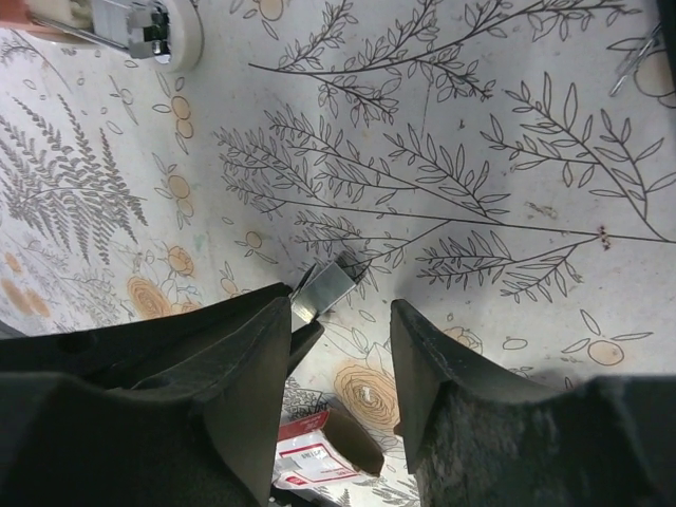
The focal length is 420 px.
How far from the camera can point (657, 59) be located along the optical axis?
0.086 m

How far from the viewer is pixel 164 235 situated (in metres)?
0.206

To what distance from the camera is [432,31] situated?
10.4 centimetres

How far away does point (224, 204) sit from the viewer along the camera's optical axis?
17.4cm

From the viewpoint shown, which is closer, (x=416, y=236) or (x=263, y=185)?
(x=416, y=236)

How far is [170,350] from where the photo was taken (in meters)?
0.134

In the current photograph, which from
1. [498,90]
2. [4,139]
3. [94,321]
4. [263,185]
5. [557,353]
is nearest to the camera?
[498,90]

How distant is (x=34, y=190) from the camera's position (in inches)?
9.99

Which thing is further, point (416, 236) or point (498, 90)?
point (416, 236)

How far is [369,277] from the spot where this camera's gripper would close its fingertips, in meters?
0.016

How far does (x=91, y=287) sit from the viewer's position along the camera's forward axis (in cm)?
28.0

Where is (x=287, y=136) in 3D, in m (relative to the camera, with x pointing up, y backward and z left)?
(0.042, -0.141, 0.018)

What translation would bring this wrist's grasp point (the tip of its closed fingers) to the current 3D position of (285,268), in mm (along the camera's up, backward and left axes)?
(14, -24, 23)

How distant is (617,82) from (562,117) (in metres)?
0.012

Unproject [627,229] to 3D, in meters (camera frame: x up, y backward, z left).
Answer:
(0.007, -0.104, -0.073)

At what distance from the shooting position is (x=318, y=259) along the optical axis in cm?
16.2

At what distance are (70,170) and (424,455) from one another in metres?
0.232

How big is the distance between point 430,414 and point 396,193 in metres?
0.074

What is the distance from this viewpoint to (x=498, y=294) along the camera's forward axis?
0.131m

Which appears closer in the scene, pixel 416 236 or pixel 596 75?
pixel 596 75

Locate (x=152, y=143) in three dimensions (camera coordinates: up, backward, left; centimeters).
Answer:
(5.0, -17.8, 8.2)

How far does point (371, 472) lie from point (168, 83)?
190mm

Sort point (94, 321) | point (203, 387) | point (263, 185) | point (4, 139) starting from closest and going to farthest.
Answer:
point (203, 387), point (263, 185), point (4, 139), point (94, 321)

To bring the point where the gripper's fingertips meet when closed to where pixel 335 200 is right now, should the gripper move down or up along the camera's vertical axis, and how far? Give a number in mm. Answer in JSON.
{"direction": "up", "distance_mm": 39}

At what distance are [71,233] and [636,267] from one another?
289 mm

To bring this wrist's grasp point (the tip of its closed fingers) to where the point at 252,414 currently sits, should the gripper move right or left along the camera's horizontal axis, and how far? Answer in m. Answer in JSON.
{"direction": "left", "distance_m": 0.018}

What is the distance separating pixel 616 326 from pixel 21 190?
1.066 ft
